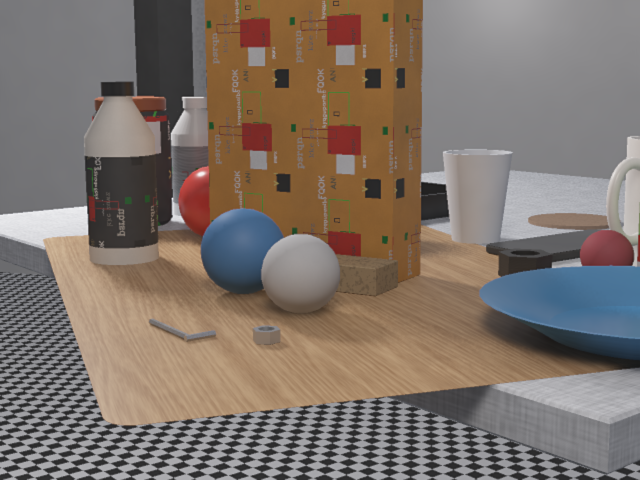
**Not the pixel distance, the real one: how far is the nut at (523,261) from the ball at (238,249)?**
23.9 centimeters

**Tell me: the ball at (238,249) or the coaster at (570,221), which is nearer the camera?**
the ball

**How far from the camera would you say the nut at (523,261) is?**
82.3 centimeters

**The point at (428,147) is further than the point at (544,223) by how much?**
240.4 centimeters

